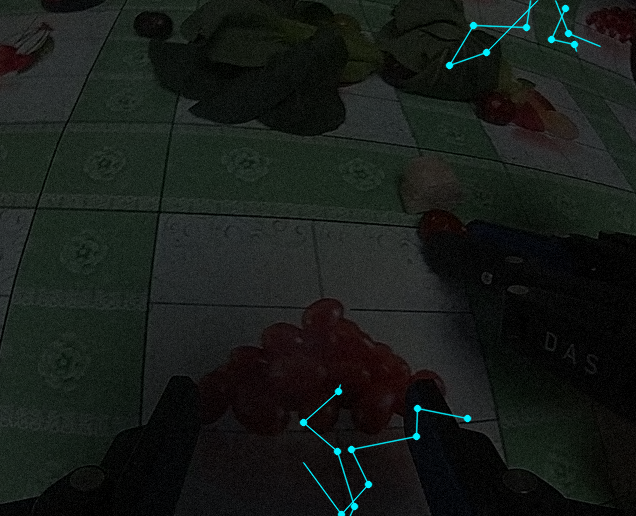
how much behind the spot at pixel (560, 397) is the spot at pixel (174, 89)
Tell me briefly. Around 6.5 cm, I think.
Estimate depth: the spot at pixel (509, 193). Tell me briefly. Roughly 26.5 cm from the viewpoint.
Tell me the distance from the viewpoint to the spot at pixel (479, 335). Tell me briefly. I'd estimate 20.0 cm.
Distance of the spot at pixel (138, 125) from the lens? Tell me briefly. The depth is 23.1 cm.
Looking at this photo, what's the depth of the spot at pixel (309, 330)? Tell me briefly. The spot at pixel (309, 330) sits about 18.3 cm away.
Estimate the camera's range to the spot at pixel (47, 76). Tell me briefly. Its depth is about 24.5 cm.
